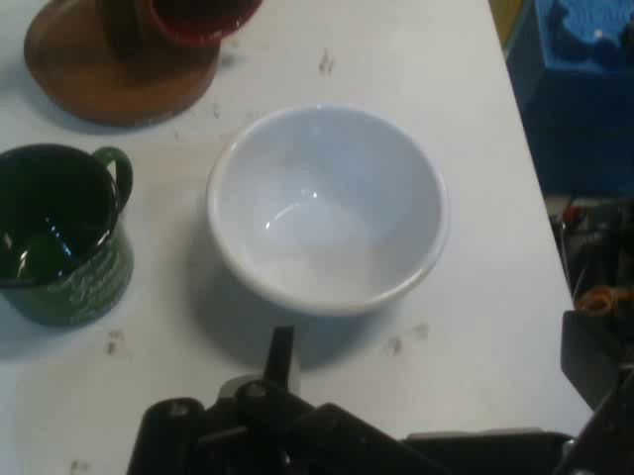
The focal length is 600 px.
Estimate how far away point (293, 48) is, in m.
0.510
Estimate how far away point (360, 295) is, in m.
0.328
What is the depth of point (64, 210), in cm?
38.6
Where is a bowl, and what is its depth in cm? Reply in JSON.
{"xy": [326, 208], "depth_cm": 41.1}
